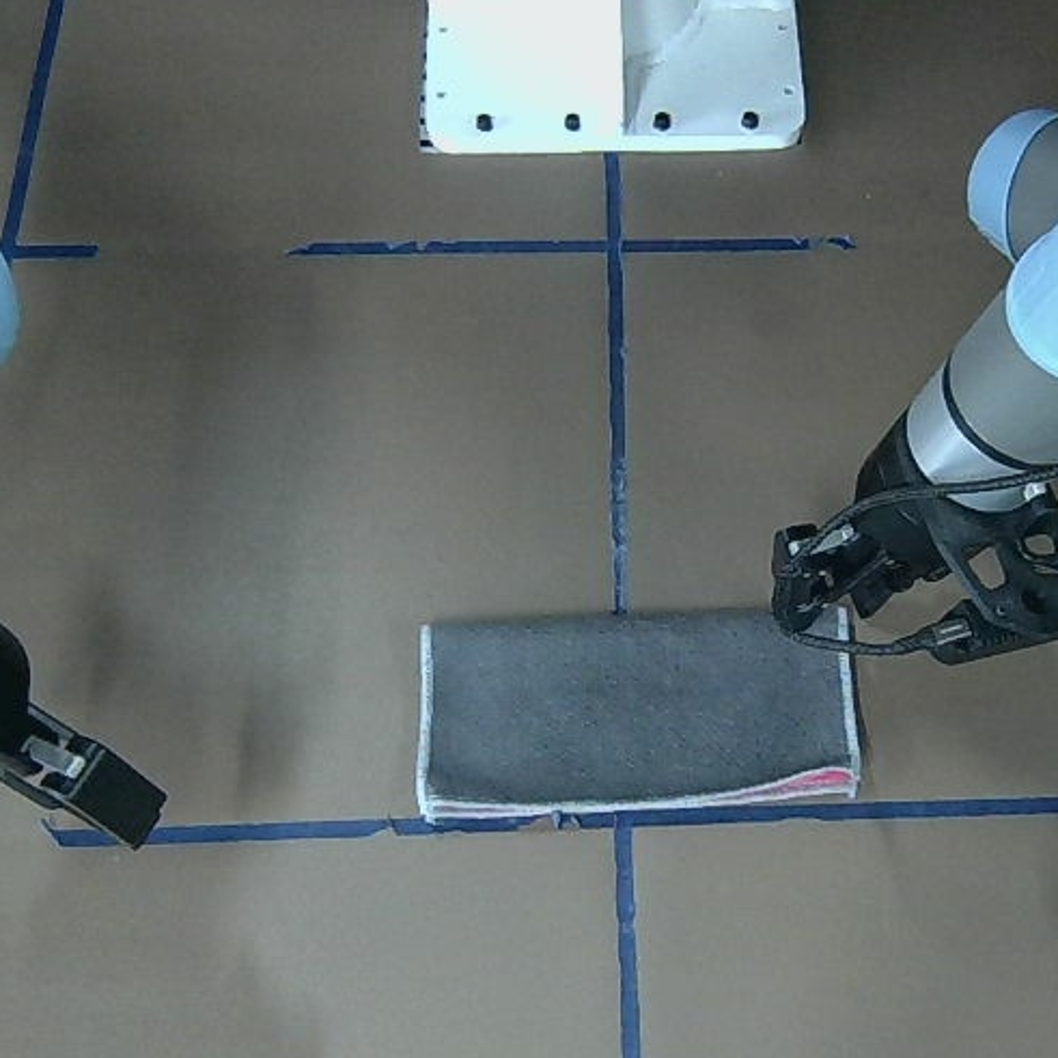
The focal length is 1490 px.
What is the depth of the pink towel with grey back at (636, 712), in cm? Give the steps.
Opposite edges: (417, 721), (854, 704)
Real span ~ 24.9 cm
Apparent span = sqrt((854 - 417)**2 + (721 - 704)**2) = 437 px
Depth = focal length * real span / apparent span = 1490 * 24.9 / 437 = 84.9 cm
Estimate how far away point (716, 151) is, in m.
1.028
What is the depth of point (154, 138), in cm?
101.5
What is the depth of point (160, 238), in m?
0.979
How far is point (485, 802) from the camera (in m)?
0.819
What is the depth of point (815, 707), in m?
0.854
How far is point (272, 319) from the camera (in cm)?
96.1
